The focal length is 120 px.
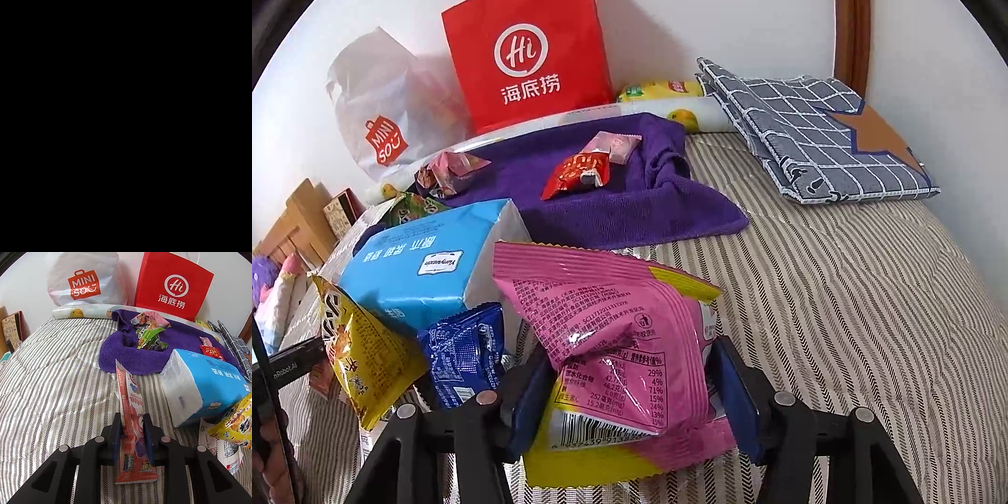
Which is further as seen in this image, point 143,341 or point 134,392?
point 143,341

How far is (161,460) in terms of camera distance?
0.061 m

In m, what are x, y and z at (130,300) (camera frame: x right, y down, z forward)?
(0.015, -0.315, 0.408)

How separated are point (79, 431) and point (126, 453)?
0.053 m

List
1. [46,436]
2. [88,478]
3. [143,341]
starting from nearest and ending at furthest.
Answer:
[88,478], [46,436], [143,341]

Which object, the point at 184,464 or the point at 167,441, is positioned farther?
the point at 167,441

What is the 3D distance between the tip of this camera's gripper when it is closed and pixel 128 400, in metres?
0.033

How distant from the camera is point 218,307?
0.374 meters

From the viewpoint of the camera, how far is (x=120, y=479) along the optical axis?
75 mm

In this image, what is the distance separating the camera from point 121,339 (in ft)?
0.546

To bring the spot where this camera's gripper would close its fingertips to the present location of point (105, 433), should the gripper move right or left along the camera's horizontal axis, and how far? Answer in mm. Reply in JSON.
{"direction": "left", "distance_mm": 23}

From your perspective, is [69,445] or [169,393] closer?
[69,445]

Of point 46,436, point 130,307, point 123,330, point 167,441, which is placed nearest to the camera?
point 167,441

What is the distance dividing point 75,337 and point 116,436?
22.3 cm

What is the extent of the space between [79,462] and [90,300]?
0.371 metres

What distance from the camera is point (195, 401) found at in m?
0.095

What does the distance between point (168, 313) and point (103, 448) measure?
422mm

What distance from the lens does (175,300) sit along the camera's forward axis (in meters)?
0.311

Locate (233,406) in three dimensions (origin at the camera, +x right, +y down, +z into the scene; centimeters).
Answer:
(12.3, 3.0, 9.2)

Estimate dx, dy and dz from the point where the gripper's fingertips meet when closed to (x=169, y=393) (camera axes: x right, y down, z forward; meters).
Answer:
(0.050, -0.025, 0.018)

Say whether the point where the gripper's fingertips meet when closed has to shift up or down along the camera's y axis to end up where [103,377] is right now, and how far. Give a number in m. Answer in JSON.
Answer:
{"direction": "up", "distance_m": 0.045}

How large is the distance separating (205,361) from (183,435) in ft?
0.314

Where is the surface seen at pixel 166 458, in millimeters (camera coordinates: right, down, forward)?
(25, 50, 58)

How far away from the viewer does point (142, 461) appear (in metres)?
0.086

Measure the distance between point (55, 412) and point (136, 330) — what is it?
21.2 cm

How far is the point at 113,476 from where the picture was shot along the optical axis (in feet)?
0.261

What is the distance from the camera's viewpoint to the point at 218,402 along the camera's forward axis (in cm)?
8.8
